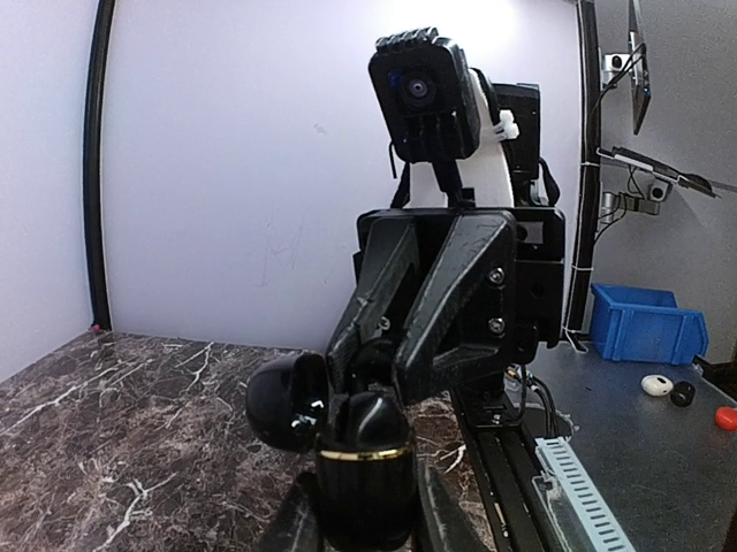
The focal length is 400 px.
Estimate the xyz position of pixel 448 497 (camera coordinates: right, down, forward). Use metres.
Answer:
(0.019, 0.047, 0.074)

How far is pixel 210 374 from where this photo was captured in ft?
1.876

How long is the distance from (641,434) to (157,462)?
58.8 centimetres

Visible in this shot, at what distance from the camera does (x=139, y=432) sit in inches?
15.87

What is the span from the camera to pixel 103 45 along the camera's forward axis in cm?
63.3

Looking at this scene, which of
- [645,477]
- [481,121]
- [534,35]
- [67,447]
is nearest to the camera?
[481,121]

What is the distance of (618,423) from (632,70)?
611mm

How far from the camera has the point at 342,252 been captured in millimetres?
721

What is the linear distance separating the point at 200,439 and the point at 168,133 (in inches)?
22.98

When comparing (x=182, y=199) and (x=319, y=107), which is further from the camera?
(x=182, y=199)

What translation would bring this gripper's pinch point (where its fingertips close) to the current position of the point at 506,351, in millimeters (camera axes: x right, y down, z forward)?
(59, -23, 62)

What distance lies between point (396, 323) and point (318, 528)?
0.084 metres

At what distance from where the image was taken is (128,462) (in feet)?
1.137

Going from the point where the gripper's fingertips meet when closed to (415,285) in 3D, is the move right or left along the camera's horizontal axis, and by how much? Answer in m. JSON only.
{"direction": "right", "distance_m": 0.020}

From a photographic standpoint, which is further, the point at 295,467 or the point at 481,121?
the point at 295,467

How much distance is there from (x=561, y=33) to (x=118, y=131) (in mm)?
922

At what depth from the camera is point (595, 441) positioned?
1.312ft

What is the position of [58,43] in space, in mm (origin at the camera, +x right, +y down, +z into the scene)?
(-591, -460, 521)

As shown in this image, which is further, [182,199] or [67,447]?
[182,199]

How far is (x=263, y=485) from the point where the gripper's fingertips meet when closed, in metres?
0.312

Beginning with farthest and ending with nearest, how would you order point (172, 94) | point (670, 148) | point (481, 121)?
1. point (670, 148)
2. point (172, 94)
3. point (481, 121)

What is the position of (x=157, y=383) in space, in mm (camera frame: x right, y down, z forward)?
(-303, 159, 527)

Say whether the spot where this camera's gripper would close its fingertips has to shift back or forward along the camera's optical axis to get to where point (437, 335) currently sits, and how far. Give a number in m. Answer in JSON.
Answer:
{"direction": "forward", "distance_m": 0.024}

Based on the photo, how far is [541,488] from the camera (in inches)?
13.06

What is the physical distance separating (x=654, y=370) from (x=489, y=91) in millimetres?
678

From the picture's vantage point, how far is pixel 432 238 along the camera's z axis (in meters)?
0.164

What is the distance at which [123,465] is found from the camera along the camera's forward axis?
0.341m
